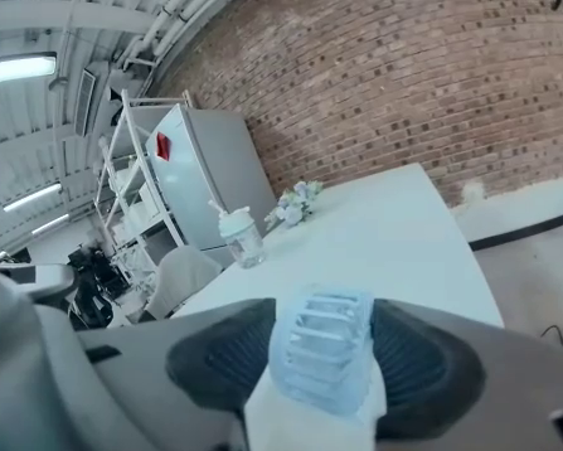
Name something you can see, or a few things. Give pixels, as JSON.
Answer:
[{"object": "fan", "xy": [325, 347]}]

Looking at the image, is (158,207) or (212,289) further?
(158,207)

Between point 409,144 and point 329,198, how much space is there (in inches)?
25.40

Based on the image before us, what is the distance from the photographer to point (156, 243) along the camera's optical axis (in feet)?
6.49

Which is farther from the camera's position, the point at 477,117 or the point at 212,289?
the point at 477,117

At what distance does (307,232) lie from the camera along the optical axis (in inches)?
23.87

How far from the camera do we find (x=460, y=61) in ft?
1.76

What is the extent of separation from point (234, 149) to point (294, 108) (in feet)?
1.64

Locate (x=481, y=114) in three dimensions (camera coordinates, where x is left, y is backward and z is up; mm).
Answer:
(-1125, -605, 625)

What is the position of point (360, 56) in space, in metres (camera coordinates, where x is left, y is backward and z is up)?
(-0.439, -0.824, 1.029)

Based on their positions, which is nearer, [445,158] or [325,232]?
[325,232]

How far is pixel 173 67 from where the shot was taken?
1595 millimetres

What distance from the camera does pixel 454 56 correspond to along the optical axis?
0.54 m

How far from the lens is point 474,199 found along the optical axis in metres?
0.82

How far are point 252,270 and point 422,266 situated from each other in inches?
16.03

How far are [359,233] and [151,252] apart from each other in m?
2.19

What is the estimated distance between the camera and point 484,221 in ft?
2.72

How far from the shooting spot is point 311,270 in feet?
1.30
